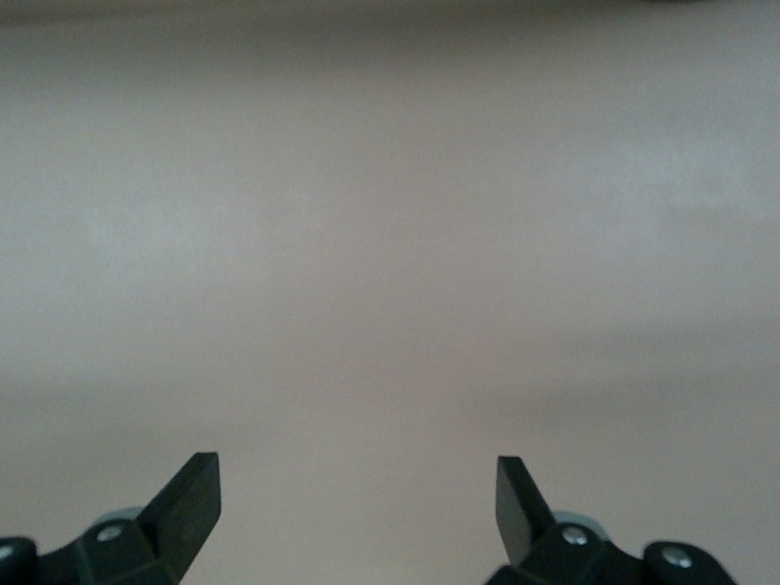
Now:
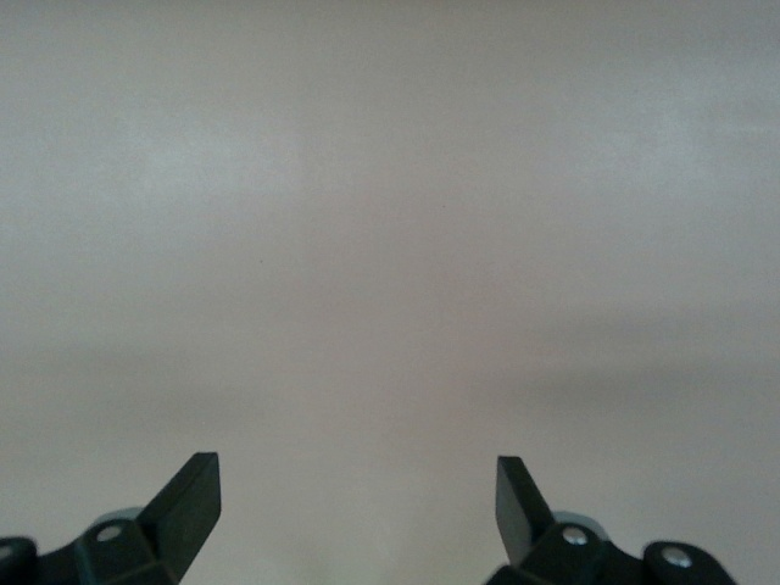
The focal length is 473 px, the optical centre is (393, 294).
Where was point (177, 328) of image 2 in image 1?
[141, 426]
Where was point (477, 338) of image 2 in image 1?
[454, 423]
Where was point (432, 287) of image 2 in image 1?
[405, 373]
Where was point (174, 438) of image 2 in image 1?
hidden
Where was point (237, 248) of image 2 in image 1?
[203, 341]
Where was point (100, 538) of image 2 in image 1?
on the gripper
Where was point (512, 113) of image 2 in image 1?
[476, 197]
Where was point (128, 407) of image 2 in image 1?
[89, 513]
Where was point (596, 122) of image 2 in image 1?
[560, 203]
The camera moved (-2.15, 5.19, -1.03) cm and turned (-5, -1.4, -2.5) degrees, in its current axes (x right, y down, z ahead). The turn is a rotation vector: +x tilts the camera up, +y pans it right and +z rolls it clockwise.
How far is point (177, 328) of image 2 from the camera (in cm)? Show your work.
Same point in image 1: (141, 426)
Lens distortion: small
Corrected for the turn = (141, 426) rotated by (5, 1.4, 2.5) degrees = (156, 371)
Disparity in y = 371 - 328 = 43 px
Pixels from centre = 371 - 294 = 77 px
Depth = (focal length * move down - pixels from centre * move ahead) / disparity = (473 * 5.19 - 77 * (-1.03)) / 43 = (2454.87 - (-79.31)) / 43 = 2534.18 / 43 = 58.9 cm
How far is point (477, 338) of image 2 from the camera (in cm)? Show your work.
Same point in image 1: (454, 423)
Lens distortion: small
Corrected for the turn = (454, 423) rotated by (5, 1.4, 2.5) degrees = (460, 383)
Disparity in y = 383 - 338 = 45 px
Pixels from centre = 383 - 294 = 89 px
Depth = (focal length * move down - pixels from centre * move ahead) / disparity = (473 * 5.19 - 89 * (-1.03)) / 45 = (2454.87 - (-91.67)) / 45 = 2546.54 / 45 = 56.6 cm
